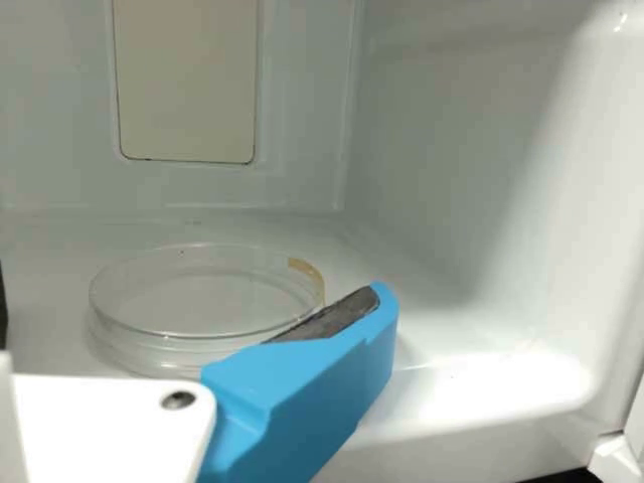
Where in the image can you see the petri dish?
[182, 334]

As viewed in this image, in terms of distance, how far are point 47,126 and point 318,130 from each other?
7.82 inches

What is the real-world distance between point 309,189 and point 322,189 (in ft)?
0.04

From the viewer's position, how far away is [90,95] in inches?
12.87

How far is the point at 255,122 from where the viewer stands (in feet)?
1.17

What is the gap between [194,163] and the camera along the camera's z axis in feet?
1.18

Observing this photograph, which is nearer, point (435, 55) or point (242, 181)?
point (435, 55)

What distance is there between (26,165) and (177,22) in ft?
0.50

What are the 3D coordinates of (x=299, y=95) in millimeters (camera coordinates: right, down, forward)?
(-17, -114, 355)

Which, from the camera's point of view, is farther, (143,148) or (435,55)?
(143,148)

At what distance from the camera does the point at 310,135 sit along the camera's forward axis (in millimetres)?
368

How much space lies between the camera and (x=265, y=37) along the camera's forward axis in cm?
33.7

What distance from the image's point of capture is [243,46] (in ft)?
1.09

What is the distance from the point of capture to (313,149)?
1.223 ft

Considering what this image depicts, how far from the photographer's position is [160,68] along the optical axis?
13.08 inches

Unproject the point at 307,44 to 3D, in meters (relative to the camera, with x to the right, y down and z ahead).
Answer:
(-0.011, -0.147, 0.342)

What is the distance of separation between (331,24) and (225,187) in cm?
14.9
